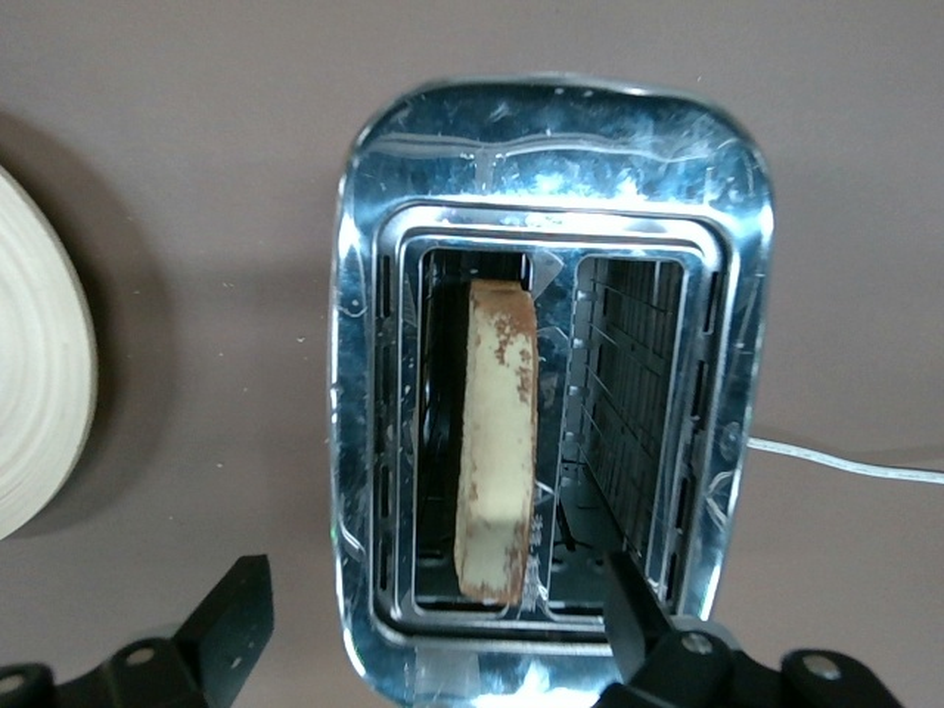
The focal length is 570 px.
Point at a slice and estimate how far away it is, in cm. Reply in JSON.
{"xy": [499, 413], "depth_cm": 16.0}
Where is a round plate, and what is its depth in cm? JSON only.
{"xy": [47, 339], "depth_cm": 35.0}
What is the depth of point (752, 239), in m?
0.190
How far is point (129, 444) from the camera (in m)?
0.396
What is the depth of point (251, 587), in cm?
13.7
